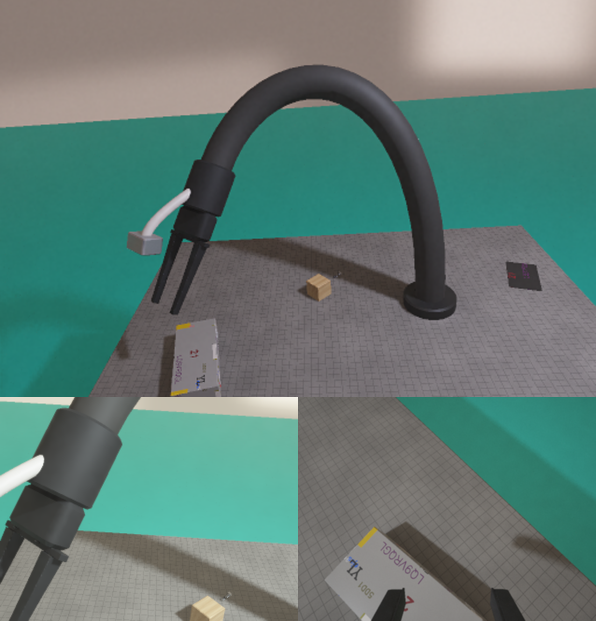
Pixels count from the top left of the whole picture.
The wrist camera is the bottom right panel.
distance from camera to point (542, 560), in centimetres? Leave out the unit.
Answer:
19.0
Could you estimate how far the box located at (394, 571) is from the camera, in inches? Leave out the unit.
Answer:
6.4
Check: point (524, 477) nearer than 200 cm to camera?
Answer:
yes
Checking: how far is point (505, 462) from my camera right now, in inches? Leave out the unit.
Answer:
41.4
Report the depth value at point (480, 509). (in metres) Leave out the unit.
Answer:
0.215
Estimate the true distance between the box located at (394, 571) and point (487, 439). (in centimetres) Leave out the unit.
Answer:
112.4
